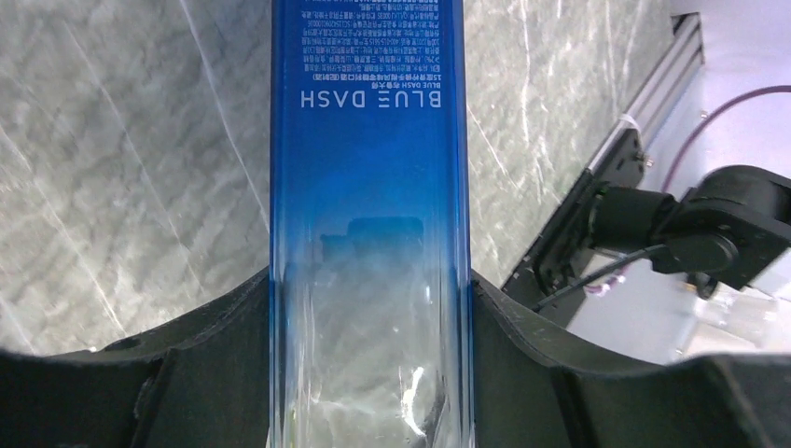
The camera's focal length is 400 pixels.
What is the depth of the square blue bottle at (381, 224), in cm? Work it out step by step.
Real size ≈ 5.7 cm
Endpoints: (271, 224), (467, 224)
Size in pixels = 467 − 271 = 196 px
Depth = focal length × real size / size in pixels = 400 × 5.7 / 196 = 11.6 cm
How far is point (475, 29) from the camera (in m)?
0.27
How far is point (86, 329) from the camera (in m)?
0.17
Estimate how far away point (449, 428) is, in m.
0.12
